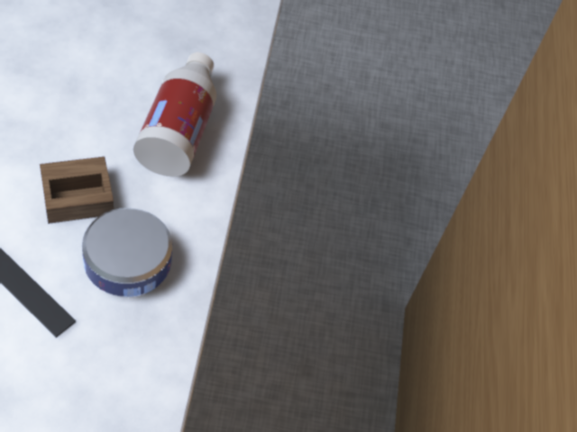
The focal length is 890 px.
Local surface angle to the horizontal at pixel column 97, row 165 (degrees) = 0
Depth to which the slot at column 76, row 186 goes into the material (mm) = 23
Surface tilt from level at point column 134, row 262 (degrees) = 0
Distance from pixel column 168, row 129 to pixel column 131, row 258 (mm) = 144
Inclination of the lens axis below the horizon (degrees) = 55
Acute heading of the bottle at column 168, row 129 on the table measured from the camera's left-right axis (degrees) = 77
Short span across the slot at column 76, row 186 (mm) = 24
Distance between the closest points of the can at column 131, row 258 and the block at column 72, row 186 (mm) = 14
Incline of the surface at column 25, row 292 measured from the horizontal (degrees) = 0
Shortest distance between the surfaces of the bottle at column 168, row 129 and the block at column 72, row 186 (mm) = 29
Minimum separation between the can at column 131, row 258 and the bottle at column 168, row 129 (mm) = 69
